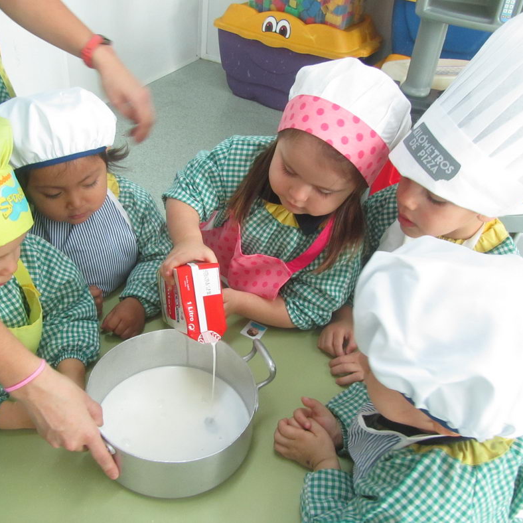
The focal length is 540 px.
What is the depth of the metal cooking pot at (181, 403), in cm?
71.3
